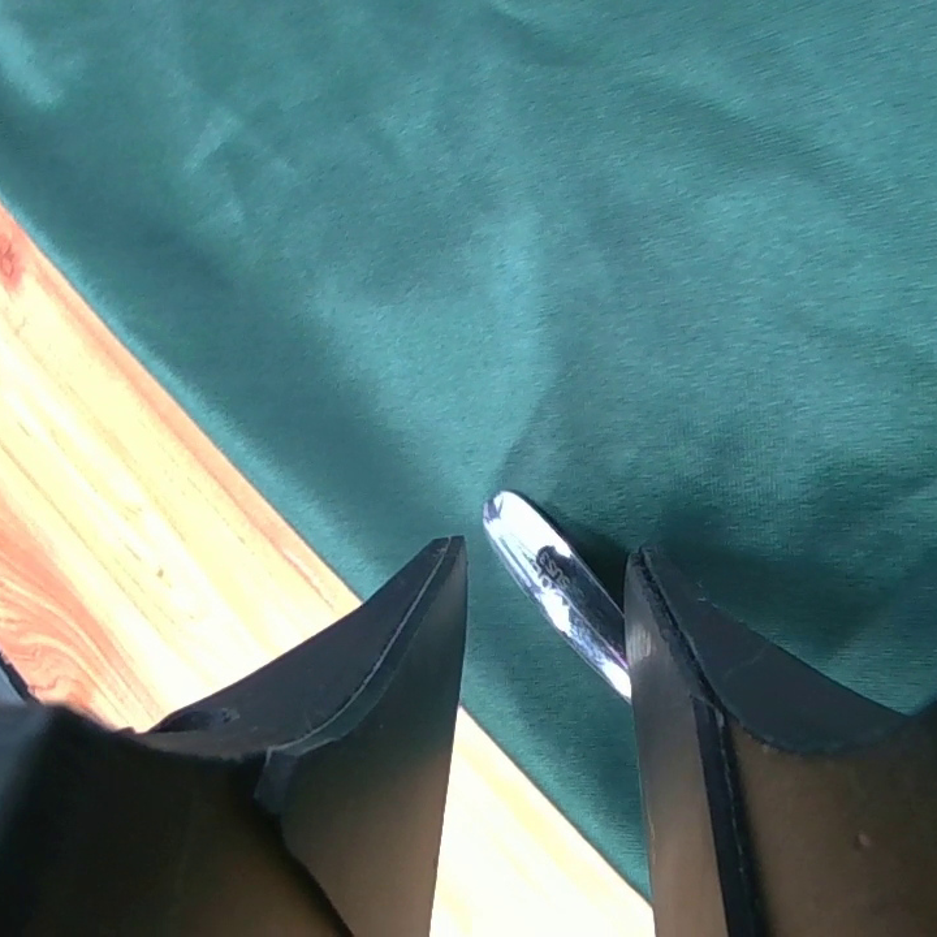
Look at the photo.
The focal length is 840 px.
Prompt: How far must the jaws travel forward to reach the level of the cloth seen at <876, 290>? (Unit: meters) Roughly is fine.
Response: 0.02 meters

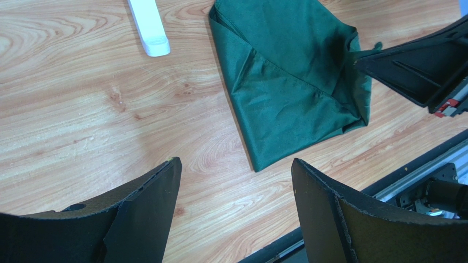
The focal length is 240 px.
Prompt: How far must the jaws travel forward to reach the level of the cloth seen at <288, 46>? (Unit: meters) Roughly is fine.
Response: 0.28 meters

